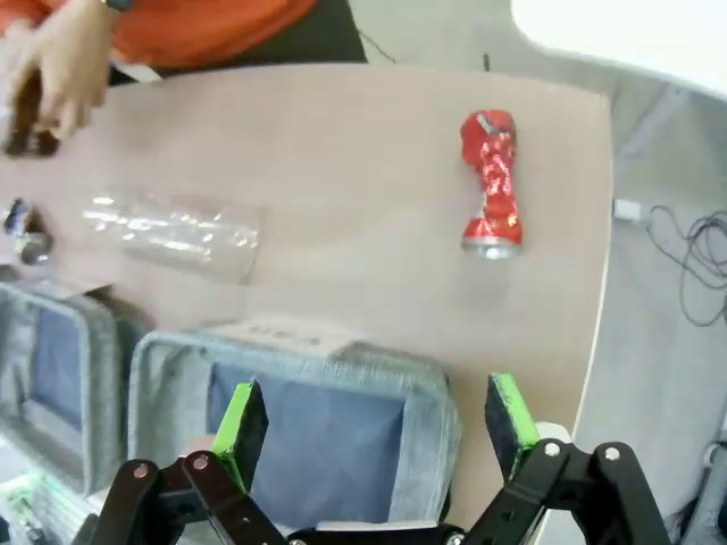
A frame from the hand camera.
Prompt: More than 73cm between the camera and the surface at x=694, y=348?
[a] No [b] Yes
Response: b

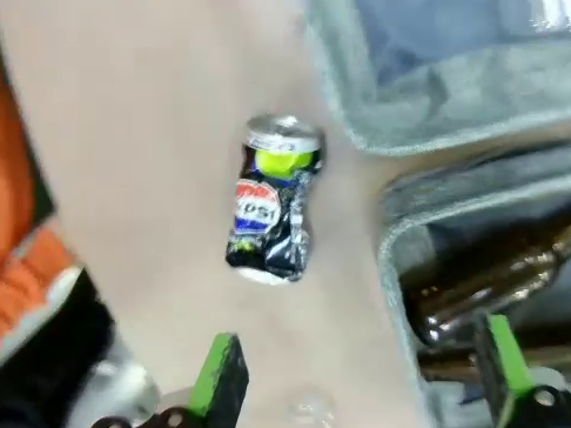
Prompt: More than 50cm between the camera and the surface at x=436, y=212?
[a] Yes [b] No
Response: b

